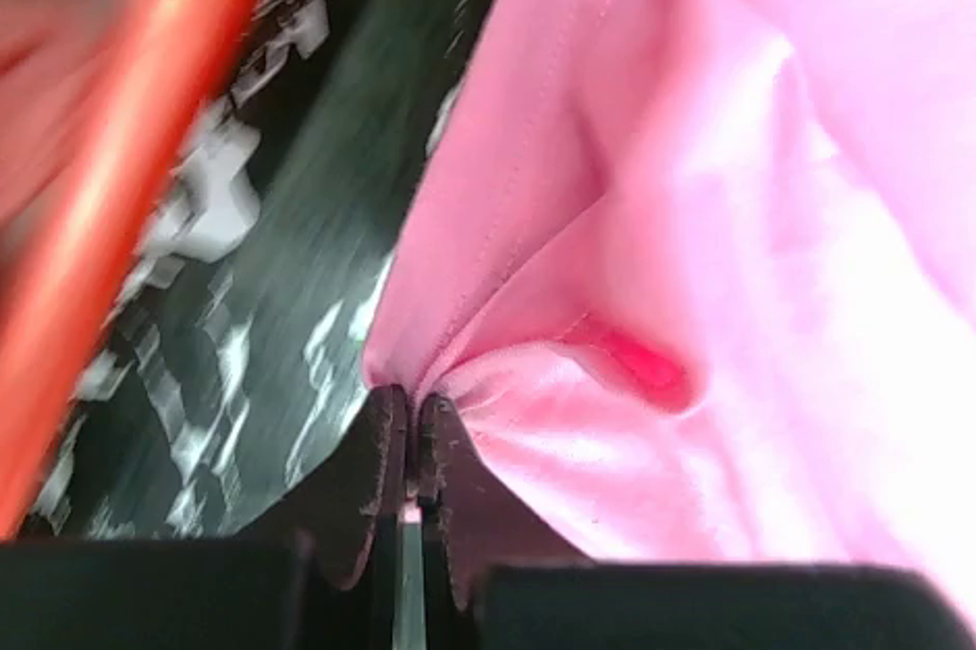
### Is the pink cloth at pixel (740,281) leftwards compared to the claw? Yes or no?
no

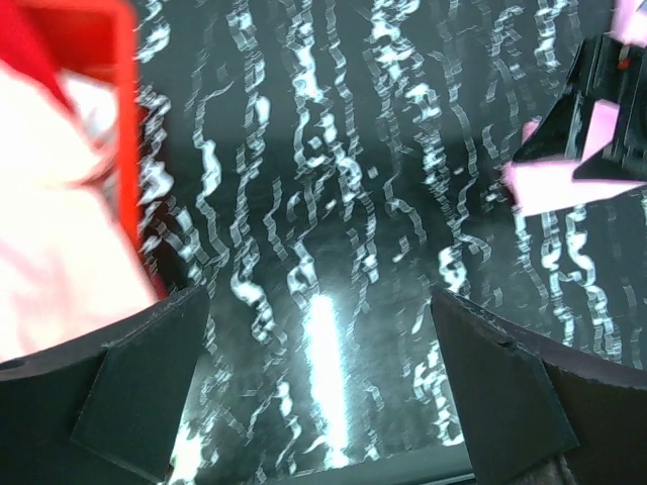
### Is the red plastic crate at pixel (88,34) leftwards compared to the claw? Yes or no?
yes

